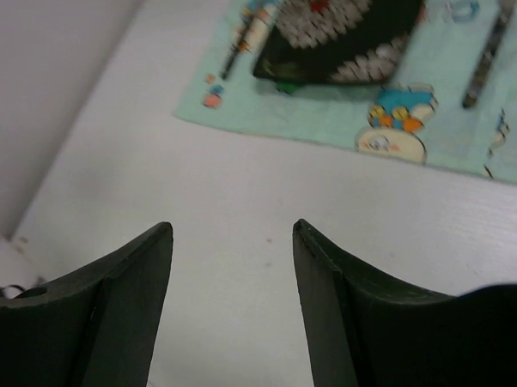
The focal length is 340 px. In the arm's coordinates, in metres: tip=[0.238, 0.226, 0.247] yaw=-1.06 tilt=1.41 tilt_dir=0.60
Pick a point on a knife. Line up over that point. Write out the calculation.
Knife: pixel (484, 56)
Where the gripper would land: (357, 303)
Gap right in the image ≈ 0.169 m
Gap up in the image ≈ 0.216 m
Image right, in the arm's axes = (cos(yaw), sin(yaw)) = (cos(-1.06), sin(-1.06)) = (0.489, -0.872)
Image up, in the arm's axes = (-sin(yaw), cos(yaw)) = (0.872, 0.489)
Move = gap right × image right + gap up × image up = 0.169 × (0.489, -0.872) + 0.216 × (0.872, 0.489) = (0.271, -0.042) m
Goal = tip + move = (0.238, 0.226) + (0.271, -0.042) = (0.509, 0.184) m
Length of the move = √(0.271² + (-0.042)²) = 0.274 m
Lined up before moving (within 0.02 m)? 0.274 ≥ 0.02, so no
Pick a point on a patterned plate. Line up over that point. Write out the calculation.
Patterned plate: pixel (336, 18)
Where the gripper would land: (357, 303)
Gap right in the image ≈ 0.043 m (as if seen from straight overhead; perspective puts the point's pixel left of the landing spot)
Gap up in the image ≈ 0.352 m
Image right, in the arm's axes = (cos(yaw), sin(yaw)) = (cos(-1.06), sin(-1.06)) = (0.489, -0.872)
Image up, in the arm's axes = (-sin(yaw), cos(yaw)) = (0.872, 0.489)
Move = gap right × image right + gap up × image up = 0.043 × (0.489, -0.872) + 0.352 × (0.872, 0.489) = (0.328, 0.135) m
Goal = tip + move = (0.238, 0.226) + (0.328, 0.135) = (0.566, 0.361) m
Length of the move = √(0.328² + 0.135²) = 0.355 m
Lined up before moving (within 0.02 m)? 0.355 ≥ 0.02, so no
